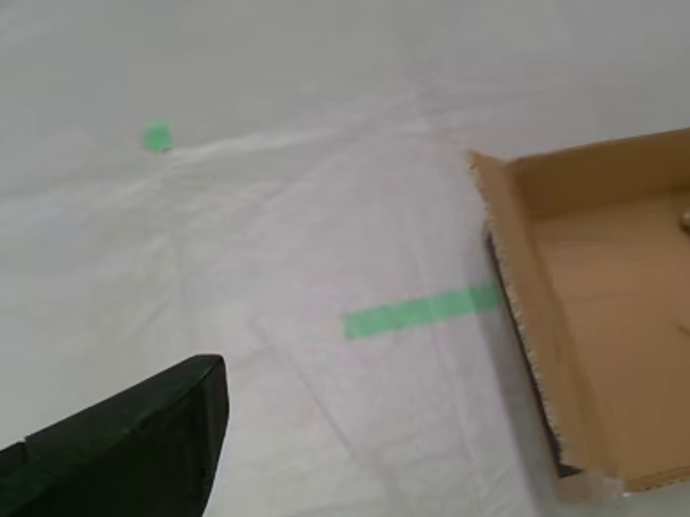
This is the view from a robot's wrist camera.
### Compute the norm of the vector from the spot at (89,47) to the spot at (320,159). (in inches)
8.5 inches

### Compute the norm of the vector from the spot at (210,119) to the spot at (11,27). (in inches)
7.5 inches

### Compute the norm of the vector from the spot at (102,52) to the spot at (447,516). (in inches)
17.6 inches

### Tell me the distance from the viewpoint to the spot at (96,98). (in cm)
57.1 centimeters

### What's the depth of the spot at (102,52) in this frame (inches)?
23.2 inches

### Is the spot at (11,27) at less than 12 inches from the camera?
no

